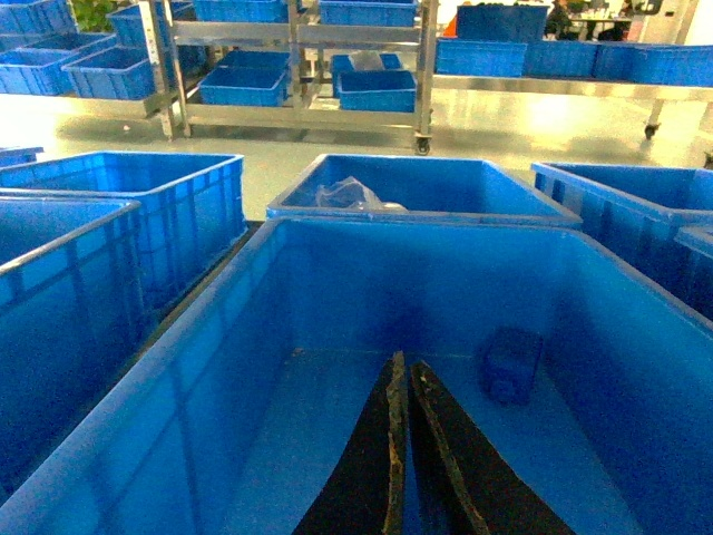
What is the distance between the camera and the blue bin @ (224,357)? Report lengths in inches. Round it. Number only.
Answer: 12
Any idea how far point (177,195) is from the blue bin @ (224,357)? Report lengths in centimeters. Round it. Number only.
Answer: 42
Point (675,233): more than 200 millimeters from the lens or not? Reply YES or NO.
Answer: YES
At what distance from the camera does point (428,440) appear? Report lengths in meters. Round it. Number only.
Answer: 0.08
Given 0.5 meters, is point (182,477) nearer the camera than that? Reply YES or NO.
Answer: YES
